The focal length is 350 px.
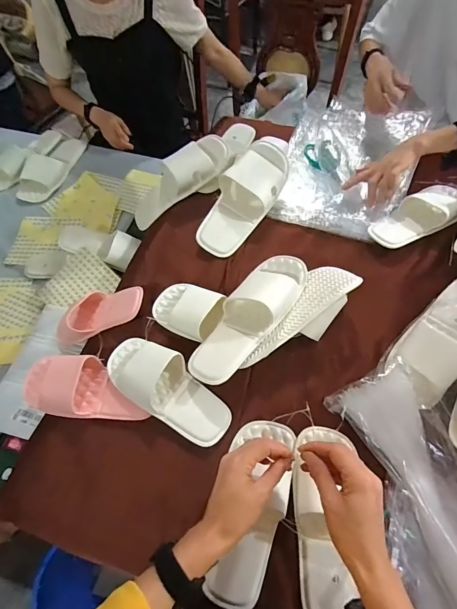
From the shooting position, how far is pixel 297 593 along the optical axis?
1.417 ft

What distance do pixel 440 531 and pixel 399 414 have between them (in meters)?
0.150

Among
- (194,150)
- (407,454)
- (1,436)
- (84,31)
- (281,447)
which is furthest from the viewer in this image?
(84,31)

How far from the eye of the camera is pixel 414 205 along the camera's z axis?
0.709 meters

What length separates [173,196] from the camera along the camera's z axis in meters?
0.796

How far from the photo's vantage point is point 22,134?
157.4cm

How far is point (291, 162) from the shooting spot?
82.3cm

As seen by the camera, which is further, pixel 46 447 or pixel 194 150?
pixel 194 150

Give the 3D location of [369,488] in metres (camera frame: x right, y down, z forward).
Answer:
(0.143, 0.188, 0.345)

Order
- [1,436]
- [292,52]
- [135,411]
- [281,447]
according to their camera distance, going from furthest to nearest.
[292,52]
[1,436]
[135,411]
[281,447]

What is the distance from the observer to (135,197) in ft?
3.093

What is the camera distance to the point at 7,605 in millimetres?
1030

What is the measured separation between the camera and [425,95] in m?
0.919

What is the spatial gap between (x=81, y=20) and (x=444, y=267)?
1.095 m

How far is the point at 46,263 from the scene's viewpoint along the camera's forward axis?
2.754 ft

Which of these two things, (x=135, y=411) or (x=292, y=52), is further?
(x=292, y=52)

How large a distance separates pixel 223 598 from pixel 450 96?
1.096 meters

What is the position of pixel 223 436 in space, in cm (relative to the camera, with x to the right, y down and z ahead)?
(-0.8, 20.9, 54.1)

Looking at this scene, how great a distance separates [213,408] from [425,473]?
0.319 meters

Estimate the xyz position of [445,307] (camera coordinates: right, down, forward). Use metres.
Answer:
(0.359, 0.006, 0.564)

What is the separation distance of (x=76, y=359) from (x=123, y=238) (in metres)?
0.346

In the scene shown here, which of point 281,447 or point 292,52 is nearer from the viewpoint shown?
point 281,447

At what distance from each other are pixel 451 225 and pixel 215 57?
3.038 feet
